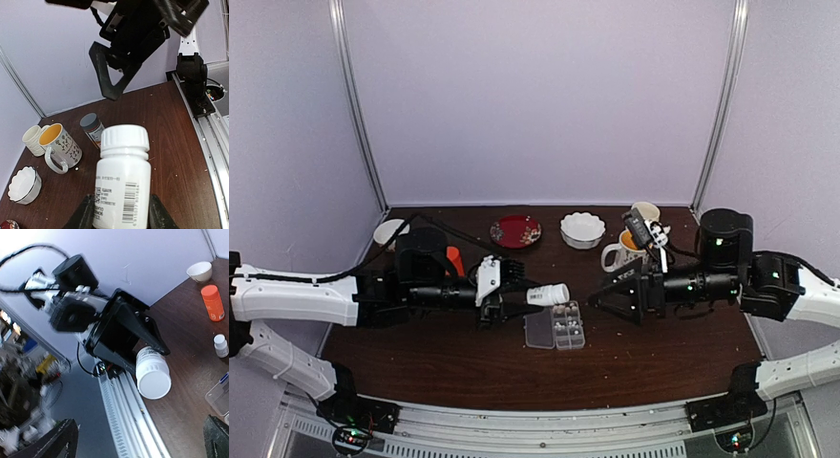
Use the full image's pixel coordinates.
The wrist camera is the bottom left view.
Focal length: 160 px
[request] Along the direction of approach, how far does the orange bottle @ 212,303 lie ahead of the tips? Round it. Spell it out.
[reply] thirty-seven centimetres
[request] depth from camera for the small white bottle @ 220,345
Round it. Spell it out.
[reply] thirty-six centimetres
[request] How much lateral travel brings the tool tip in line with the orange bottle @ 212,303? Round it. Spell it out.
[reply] twenty-one centimetres to the right
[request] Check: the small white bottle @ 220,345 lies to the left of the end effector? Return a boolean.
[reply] false
